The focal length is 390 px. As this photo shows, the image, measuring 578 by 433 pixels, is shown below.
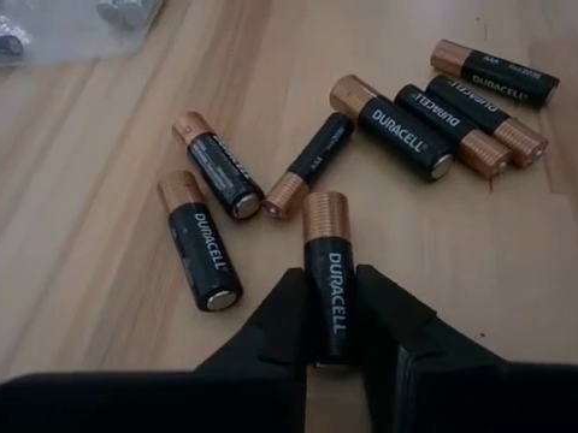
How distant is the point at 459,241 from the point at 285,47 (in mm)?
109

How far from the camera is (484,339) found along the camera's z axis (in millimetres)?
99

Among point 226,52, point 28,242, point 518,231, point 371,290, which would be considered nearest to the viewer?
point 371,290

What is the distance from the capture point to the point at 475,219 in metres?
0.115

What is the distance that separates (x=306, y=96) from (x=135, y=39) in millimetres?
100

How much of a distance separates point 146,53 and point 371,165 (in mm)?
125

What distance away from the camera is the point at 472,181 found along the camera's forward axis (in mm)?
121

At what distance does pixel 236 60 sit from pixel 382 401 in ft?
0.478

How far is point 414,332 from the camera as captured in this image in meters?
0.068

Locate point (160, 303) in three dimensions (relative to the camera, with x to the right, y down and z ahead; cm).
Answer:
(-4.0, 2.7, 11.9)

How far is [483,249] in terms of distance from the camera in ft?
0.360

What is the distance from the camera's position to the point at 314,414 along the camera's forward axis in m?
0.097

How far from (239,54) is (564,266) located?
0.144 metres

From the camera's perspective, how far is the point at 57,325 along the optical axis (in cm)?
12.2

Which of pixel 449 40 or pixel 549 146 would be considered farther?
pixel 449 40

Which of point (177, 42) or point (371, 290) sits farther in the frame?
point (177, 42)

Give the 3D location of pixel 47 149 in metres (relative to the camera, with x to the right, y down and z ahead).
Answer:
(-0.103, -0.028, 0.163)

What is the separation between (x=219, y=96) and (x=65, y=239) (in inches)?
3.17

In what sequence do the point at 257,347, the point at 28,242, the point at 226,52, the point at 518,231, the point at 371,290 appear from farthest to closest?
1. the point at 226,52
2. the point at 28,242
3. the point at 518,231
4. the point at 371,290
5. the point at 257,347

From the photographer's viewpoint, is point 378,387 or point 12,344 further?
point 12,344

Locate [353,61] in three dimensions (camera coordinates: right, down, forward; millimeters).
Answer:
(26, -62, 156)

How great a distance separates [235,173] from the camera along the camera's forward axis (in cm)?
12.6

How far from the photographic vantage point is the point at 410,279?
4.31 inches
